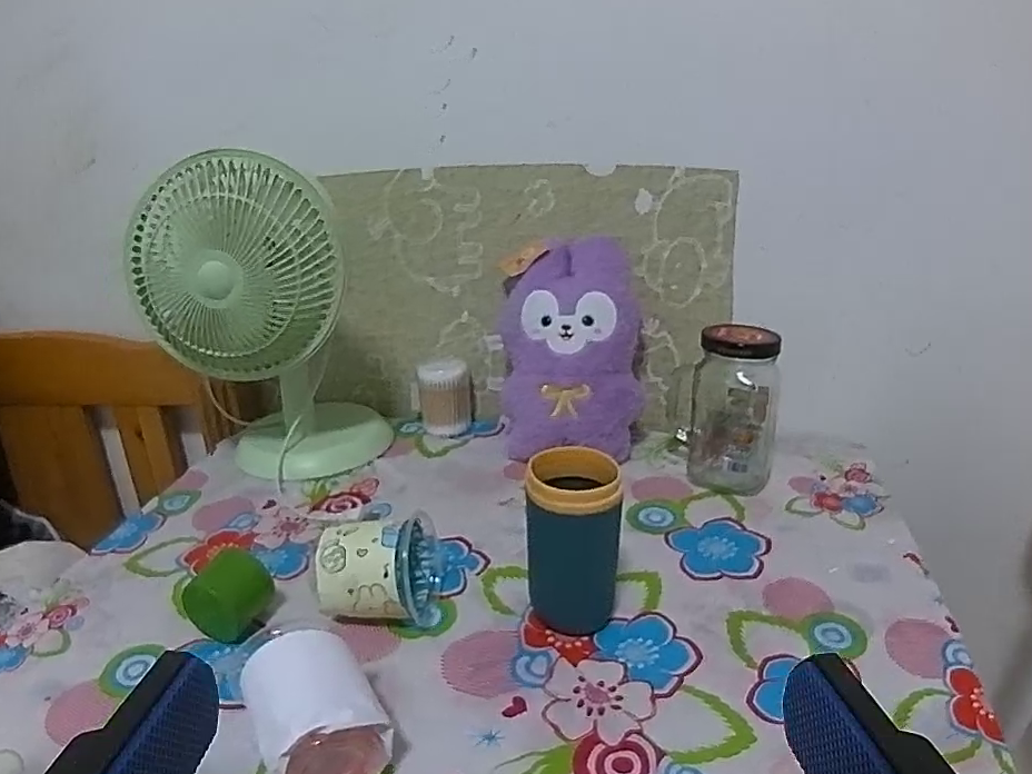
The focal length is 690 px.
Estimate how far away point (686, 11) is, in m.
0.55
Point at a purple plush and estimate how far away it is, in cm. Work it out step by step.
Position in the image: (568, 325)
Edge pixels: (508, 353), (636, 348)
Span in pixels = √((636 - 508)² + (353 - 348)²) = 128 px
True span ≈ 12.3 cm
Distance from the camera = focal length × true span / span in pixels = 690 × 12.3 / 128 = 66.3 cm
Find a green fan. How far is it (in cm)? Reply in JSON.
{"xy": [235, 265], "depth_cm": 53.3}
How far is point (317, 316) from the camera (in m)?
0.58
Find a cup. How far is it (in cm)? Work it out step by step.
Position in the image: (574, 485)
Edge pixels: (574, 446), (574, 634)
Span in pixels = 634 - 446 = 188 px
True span ≈ 12.1 cm
Distance from the camera = focal length × true span / span in pixels = 690 × 12.1 / 188 = 44.4 cm
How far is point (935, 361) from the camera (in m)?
0.64
